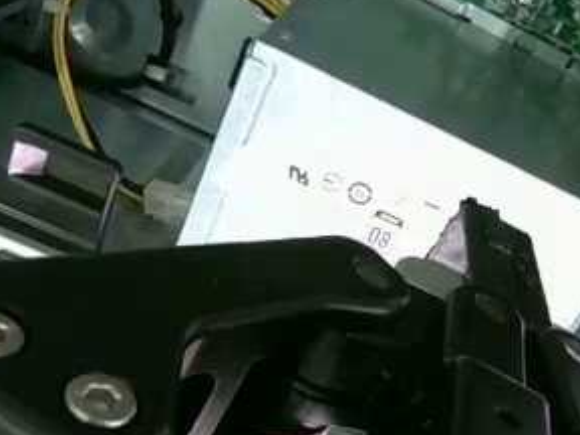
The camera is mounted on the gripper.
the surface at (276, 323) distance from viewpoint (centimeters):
10.3
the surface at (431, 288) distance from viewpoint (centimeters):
13.0
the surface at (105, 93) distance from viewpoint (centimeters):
38.6
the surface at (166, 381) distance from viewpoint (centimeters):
8.4
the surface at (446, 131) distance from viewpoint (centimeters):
21.1
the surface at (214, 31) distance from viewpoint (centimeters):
36.9
